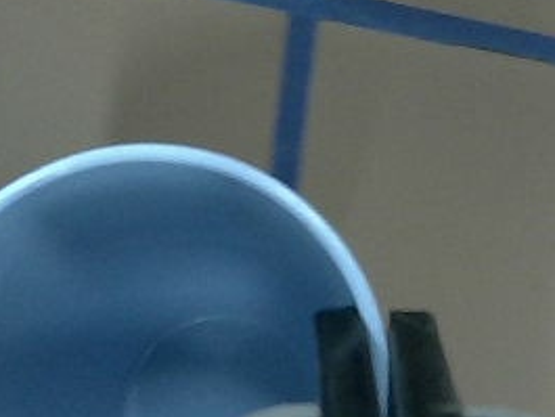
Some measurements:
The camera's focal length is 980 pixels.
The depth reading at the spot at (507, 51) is 32 centimetres.
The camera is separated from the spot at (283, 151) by 30 centimetres.
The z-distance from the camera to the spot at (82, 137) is 29 centimetres.
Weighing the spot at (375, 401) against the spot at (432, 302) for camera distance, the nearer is the spot at (375, 401).
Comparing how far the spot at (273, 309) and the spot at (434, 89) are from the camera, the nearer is the spot at (273, 309).
